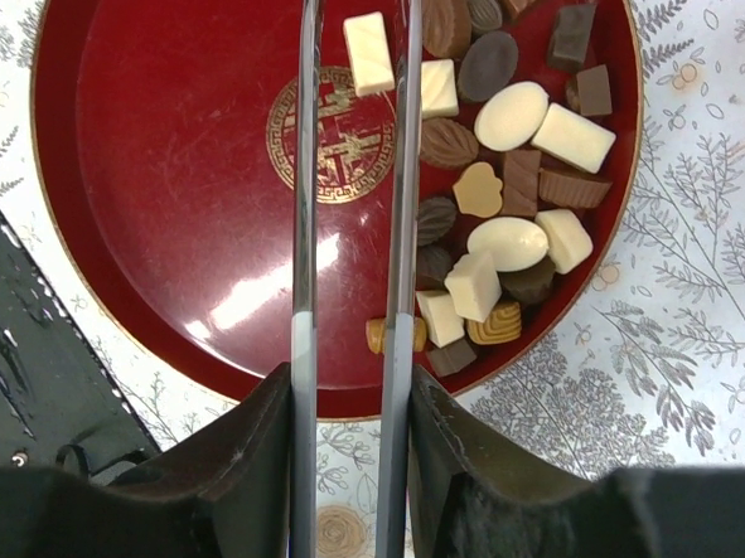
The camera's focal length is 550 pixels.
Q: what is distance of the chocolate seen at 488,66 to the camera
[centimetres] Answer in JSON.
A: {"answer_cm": 26}
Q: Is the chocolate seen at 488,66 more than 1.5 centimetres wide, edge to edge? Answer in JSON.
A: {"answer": true}
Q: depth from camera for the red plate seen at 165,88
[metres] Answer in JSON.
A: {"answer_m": 0.29}
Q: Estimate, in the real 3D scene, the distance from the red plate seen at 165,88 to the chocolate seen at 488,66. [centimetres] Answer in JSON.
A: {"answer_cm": 17}
